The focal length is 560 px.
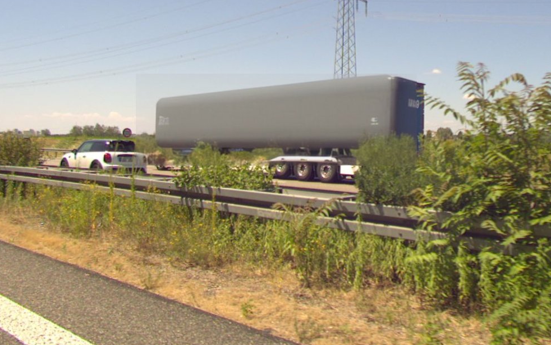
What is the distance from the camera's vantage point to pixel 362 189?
588 centimetres

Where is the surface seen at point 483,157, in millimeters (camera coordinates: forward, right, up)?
(5027, 1936, 135)

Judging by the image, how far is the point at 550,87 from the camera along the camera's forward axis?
396 cm

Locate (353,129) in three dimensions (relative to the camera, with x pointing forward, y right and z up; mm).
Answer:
(20979, 2961, 1580)

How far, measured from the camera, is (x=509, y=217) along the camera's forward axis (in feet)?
36.3

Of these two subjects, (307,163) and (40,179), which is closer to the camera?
(40,179)

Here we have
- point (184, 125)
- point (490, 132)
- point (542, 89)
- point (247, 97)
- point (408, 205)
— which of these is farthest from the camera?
point (184, 125)

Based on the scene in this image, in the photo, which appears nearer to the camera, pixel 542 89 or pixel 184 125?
pixel 542 89

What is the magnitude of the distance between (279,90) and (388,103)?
586cm

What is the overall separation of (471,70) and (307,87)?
18061 millimetres

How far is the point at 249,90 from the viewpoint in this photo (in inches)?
996

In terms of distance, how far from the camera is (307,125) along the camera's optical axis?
74.8ft

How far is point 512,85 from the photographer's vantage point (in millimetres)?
4171

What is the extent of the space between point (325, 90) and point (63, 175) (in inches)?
514

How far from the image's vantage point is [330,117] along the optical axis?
21.9 metres

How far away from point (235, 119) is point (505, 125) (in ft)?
73.1

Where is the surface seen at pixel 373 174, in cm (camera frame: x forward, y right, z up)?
(541, 96, -2)

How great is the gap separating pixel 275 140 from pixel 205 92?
5.39 metres

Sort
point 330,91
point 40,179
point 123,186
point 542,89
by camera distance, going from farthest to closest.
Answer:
point 330,91 → point 40,179 → point 123,186 → point 542,89

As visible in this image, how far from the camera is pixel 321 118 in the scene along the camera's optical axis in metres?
22.2

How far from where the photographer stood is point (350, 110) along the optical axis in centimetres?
2107

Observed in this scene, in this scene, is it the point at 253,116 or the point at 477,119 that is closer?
the point at 477,119

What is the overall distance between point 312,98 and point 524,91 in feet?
61.1
